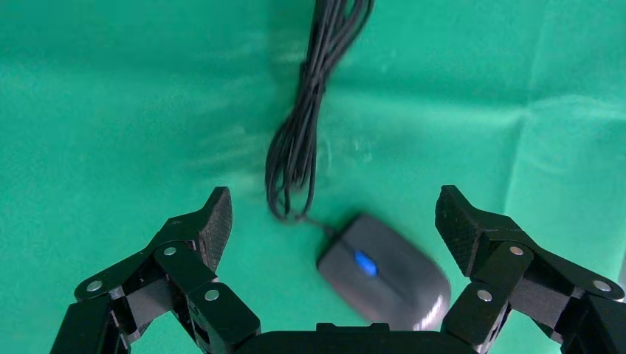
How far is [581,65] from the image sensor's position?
0.223 m

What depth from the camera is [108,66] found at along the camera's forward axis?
0.170 metres

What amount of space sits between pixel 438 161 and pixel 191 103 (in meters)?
0.167

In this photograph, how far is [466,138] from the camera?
8.98 inches

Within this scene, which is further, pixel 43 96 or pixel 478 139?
pixel 478 139

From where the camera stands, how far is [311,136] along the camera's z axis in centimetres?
19.6

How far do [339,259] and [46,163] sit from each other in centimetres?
18.2

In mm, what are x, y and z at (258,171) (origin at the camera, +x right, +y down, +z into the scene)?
(-36, -6, 204)

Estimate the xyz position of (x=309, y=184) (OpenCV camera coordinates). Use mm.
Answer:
(-3, 2, 208)

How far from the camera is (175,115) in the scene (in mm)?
184

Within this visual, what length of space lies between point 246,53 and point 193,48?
0.029m

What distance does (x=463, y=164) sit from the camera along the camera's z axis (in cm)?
23.3

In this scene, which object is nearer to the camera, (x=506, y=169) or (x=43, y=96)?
(x=43, y=96)

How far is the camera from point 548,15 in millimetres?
209

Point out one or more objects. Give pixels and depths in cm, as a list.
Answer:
- mouse (384,271): 22.3 cm

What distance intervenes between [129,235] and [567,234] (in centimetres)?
33.0

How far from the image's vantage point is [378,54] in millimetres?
199
